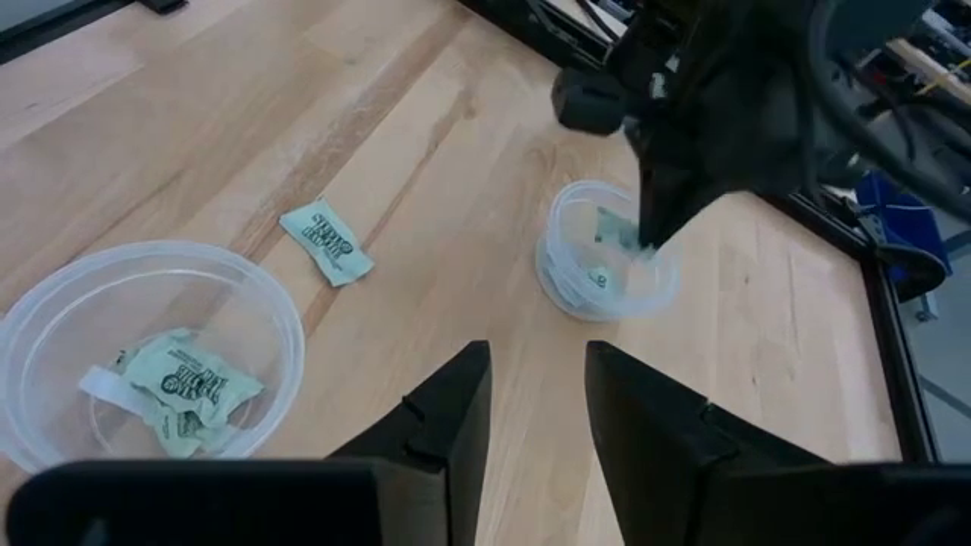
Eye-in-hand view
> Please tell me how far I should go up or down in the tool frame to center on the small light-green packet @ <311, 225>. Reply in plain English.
The gripper should go 22mm down.
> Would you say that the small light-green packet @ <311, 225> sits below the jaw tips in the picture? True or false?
False.
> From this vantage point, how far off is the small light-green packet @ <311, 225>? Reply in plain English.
I'd say 308mm.
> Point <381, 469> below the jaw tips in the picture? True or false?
True.
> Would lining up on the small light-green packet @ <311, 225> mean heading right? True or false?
false
